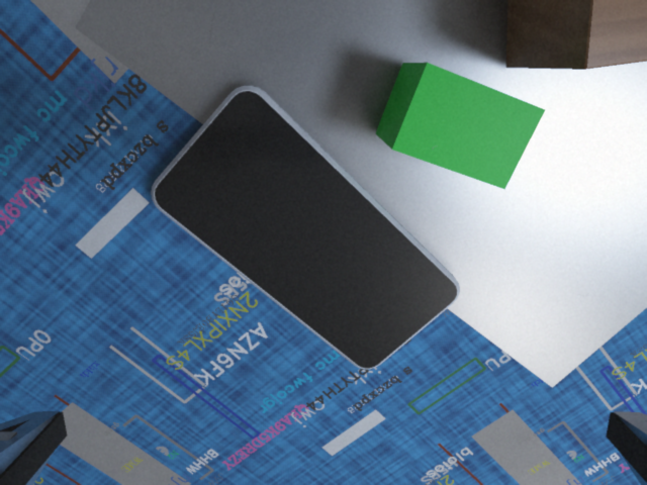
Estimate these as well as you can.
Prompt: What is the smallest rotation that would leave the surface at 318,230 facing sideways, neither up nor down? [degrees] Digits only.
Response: 90

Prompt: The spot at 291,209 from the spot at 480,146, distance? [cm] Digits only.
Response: 8.4

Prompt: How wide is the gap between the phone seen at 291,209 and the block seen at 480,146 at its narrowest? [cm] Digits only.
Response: 2.1

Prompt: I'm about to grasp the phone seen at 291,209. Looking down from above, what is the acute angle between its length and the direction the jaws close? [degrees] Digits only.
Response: 45

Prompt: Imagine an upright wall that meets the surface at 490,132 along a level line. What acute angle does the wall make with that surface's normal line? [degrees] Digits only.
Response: 0

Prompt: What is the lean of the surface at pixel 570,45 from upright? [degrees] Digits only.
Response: 0

